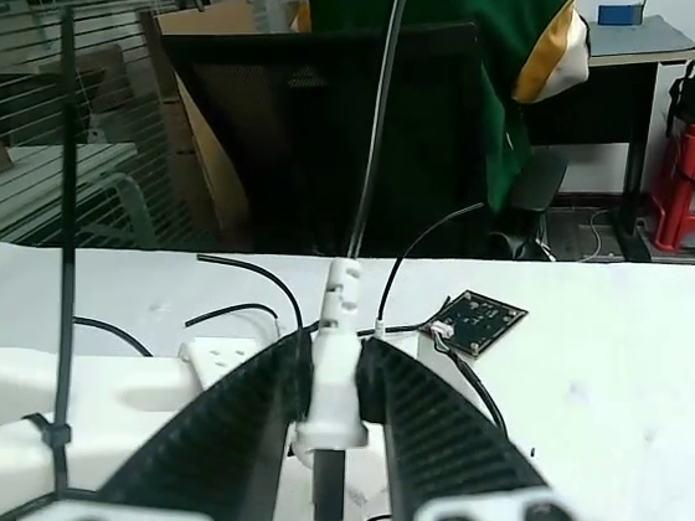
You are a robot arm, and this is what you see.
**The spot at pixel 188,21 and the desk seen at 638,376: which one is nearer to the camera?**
Pretty sure it's the desk seen at 638,376.

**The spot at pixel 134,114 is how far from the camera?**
The camera is 1334 mm from the spot at pixel 134,114.

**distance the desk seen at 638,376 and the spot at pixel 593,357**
It's about 32 mm.

